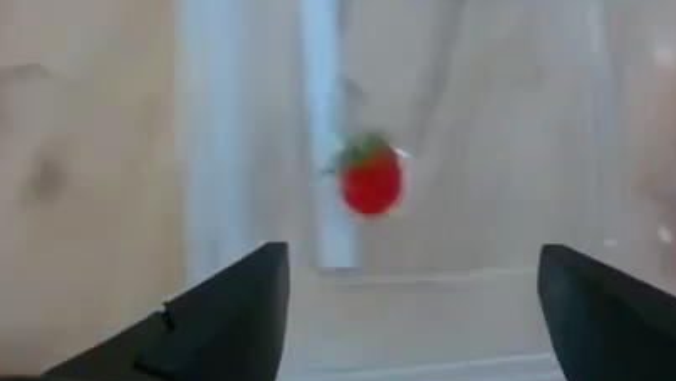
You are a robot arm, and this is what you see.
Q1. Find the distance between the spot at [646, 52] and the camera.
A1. The camera is 21.6 centimetres from the spot at [646, 52].

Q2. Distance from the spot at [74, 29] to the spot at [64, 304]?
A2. It's about 9.7 centimetres.

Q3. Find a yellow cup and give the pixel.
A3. I can't find the yellow cup in this picture.

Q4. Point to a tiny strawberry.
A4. [369, 180]

